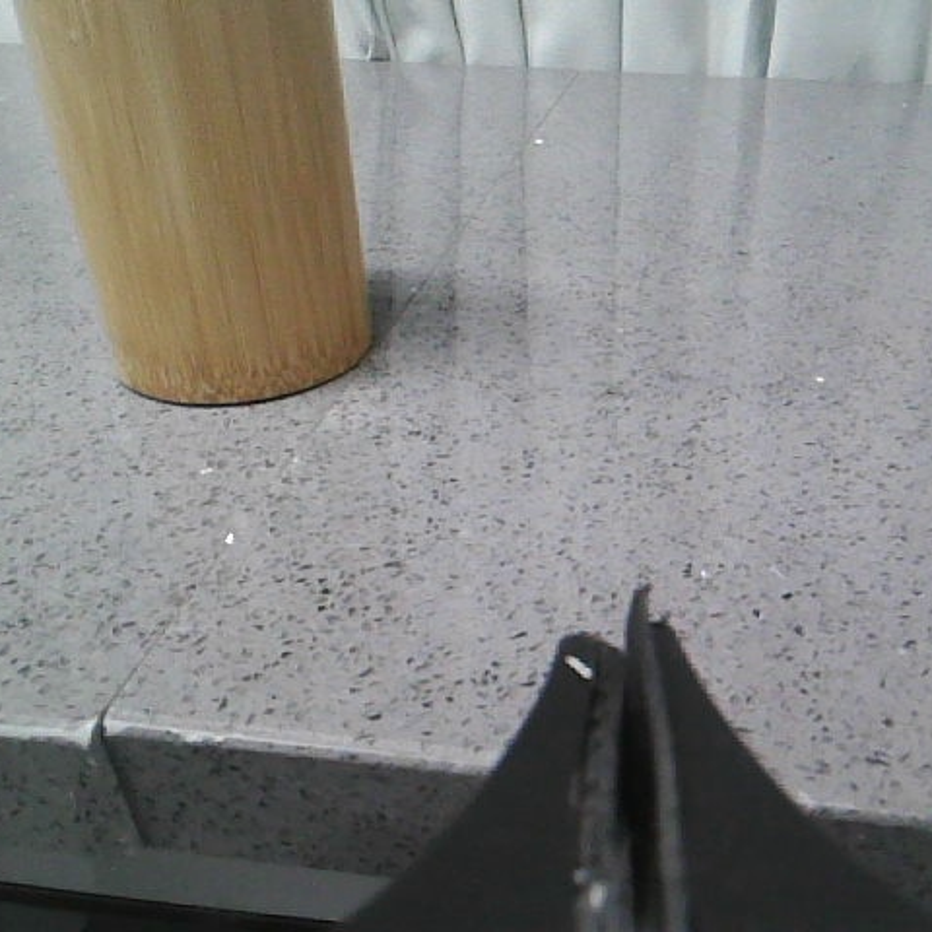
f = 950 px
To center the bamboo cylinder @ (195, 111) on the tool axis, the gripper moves 108 millimetres to the left and 64 millimetres up.
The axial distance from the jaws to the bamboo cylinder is 161 millimetres.
